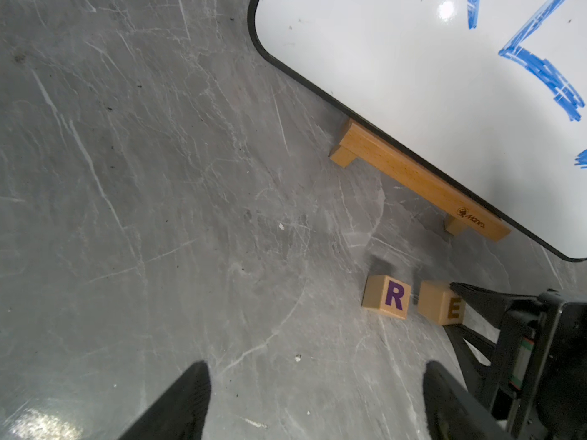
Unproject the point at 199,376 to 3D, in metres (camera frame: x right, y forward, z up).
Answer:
(-0.028, 0.090, -0.045)

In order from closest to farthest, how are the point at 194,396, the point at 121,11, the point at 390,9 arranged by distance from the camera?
the point at 194,396 < the point at 390,9 < the point at 121,11

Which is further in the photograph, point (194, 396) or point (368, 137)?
point (368, 137)

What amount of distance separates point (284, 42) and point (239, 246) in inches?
5.95

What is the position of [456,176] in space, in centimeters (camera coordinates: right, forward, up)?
(15.4, 24.9, 3.9)

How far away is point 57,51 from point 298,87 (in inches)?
7.45

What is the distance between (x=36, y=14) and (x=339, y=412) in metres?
0.375

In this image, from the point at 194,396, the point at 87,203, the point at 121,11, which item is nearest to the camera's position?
the point at 194,396

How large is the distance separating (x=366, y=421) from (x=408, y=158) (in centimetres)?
21.8

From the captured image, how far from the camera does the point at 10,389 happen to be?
0.182m

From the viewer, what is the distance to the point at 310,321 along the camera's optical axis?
24.2 centimetres

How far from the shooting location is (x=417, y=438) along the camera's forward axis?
0.250 meters

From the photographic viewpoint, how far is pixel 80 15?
23.6cm

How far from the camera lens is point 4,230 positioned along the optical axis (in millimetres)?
197

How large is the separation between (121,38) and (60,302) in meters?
0.194

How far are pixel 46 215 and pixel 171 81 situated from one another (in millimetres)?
130

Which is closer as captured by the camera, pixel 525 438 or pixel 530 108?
pixel 525 438

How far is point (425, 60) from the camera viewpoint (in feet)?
0.634

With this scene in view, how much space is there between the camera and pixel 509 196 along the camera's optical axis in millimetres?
251

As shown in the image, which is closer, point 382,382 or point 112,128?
point 112,128

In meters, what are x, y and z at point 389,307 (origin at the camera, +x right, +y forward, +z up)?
(0.083, 0.234, -0.071)

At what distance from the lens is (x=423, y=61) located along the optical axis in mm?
194

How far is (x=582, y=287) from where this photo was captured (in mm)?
366
